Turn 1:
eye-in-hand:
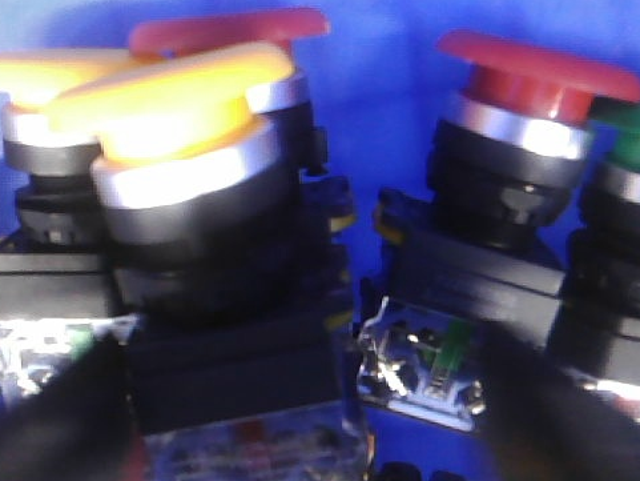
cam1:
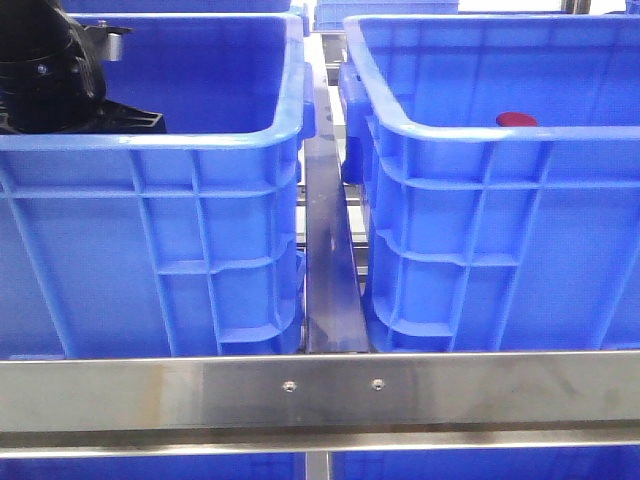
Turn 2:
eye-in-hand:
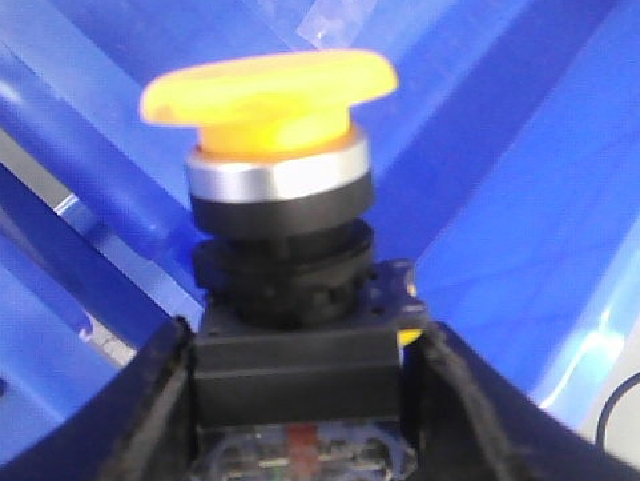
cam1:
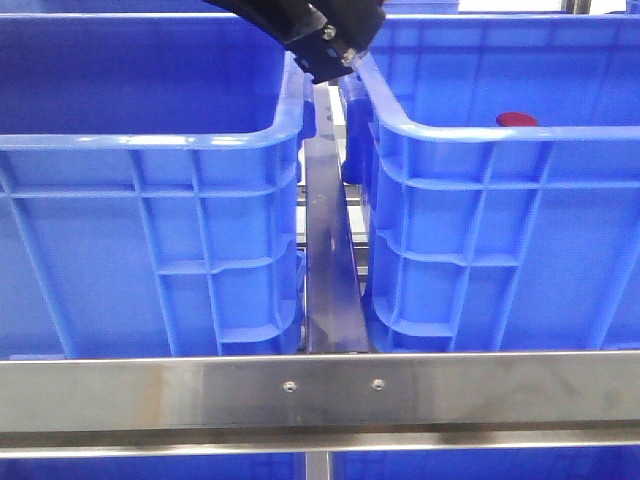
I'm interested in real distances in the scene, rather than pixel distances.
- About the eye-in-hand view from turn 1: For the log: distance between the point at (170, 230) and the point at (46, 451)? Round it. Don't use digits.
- Four centimetres.
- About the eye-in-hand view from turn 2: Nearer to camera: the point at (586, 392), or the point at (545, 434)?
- The point at (545, 434).
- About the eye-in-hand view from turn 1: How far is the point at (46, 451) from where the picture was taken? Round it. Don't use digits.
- Seven centimetres.
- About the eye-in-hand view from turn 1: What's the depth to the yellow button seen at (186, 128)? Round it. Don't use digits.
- Nine centimetres.
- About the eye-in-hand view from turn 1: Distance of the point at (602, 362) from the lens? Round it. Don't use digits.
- Thirteen centimetres.
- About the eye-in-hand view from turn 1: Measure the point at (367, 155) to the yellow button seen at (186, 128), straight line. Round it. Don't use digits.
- Seven centimetres.
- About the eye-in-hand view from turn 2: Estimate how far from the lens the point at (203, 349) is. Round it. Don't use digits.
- Ten centimetres.
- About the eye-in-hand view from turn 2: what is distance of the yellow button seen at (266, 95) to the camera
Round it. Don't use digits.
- Nine centimetres.
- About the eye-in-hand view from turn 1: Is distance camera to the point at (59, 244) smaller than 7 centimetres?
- No.
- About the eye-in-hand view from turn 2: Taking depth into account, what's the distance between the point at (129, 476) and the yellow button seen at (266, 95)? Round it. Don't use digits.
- Five centimetres.
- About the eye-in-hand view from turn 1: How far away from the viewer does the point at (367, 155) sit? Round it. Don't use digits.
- Fifteen centimetres.
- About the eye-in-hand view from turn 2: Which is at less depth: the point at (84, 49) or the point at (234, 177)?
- The point at (234, 177).
